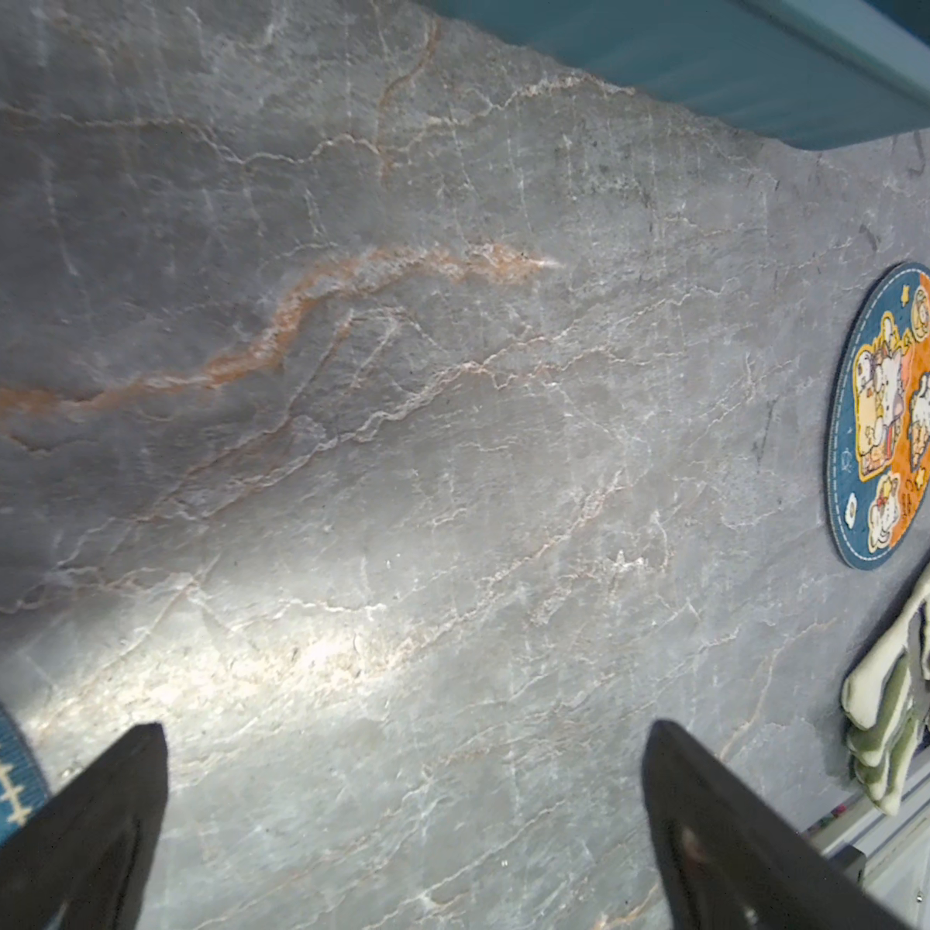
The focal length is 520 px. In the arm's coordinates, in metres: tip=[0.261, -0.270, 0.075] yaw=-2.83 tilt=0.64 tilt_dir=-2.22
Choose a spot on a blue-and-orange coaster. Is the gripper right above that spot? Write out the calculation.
Blue-and-orange coaster: pixel (893, 370)
Where the gripper would land: (280, 632)
Error right in the image ≈ 0.381 m
Error up in the image ≈ 0.073 m
Image right, in the arm's axes = (cos(yaw), sin(yaw)) = (cos(-2.83), sin(-2.83)) = (-0.952, -0.307)
Image up, in the arm's axes = (-sin(yaw), cos(yaw)) = (0.307, -0.952)
Move = error right · image right + error up · image up = 0.381 · (-0.952, -0.307) + 0.073 · (0.307, -0.952) = (-0.340, -0.186) m
New position = tip + move = (0.261, -0.270) + (-0.340, -0.186) = (-0.079, -0.456) m
Distance to move = √((-0.340)² + (-0.186)²) = 0.388 m
Lined up (within 0.02 m)? 0.388 ≥ 0.02, so no
